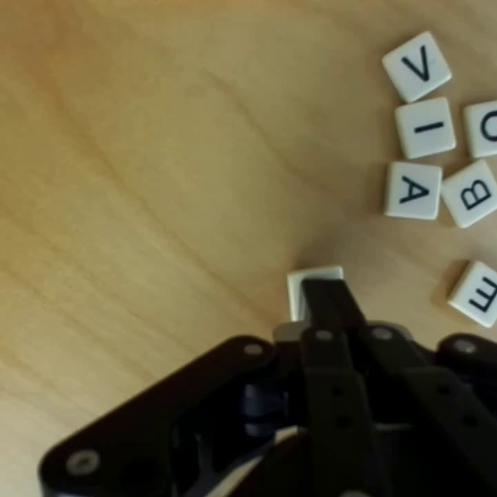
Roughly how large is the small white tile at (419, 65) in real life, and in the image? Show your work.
True size ≈ 2.0 cm
Opposite edges: (393, 82), (441, 53)
Size in pixels = sqrt((441 - 393)^2 + (82 - 53)^2) = 56 px
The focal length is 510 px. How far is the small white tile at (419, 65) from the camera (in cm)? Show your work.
Depth = focal length * true size / size in pixels = 510 * 2.0 / 56 = 18.2 cm
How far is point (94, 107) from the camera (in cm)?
16.6
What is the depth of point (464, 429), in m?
0.09
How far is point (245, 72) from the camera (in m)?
0.17
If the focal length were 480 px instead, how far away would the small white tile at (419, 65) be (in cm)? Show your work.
Depth = focal length * true size / size in pixels = 480 * 2.0 / 56 = 17.1 cm
